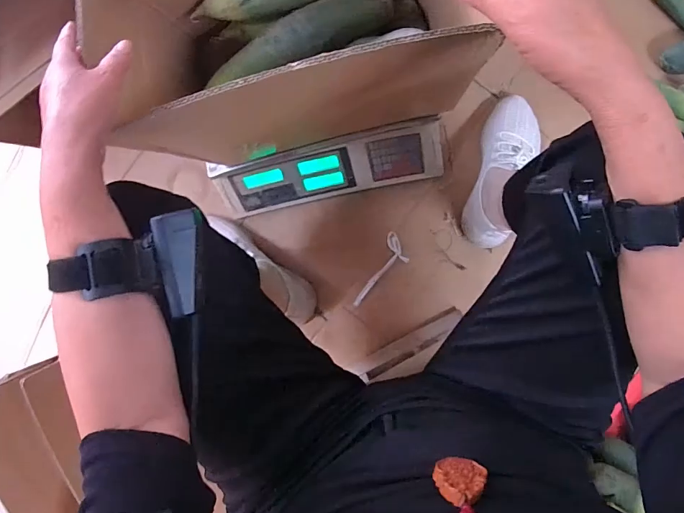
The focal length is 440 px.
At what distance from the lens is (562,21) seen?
173 millimetres

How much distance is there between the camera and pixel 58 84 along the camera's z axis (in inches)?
9.60

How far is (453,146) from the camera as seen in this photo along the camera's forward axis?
0.670 m

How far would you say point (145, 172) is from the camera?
27.82 inches

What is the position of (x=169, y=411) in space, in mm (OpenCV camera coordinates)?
(-115, 101, 265)

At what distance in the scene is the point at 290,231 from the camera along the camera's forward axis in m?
0.704

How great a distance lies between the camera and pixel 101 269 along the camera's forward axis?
0.799 ft

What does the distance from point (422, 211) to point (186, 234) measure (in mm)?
465

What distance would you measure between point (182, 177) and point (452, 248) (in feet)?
1.527

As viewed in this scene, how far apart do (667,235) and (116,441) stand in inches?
13.15

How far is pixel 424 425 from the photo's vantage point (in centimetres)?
32.4

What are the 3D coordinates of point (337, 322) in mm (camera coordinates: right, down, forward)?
(-8, 105, 705)

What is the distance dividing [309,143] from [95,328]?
41.4cm

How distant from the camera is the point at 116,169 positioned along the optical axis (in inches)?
27.40

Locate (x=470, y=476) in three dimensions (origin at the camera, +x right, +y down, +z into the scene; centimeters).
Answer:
(8.1, 13.5, 24.3)

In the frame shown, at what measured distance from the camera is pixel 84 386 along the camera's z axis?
0.796 ft
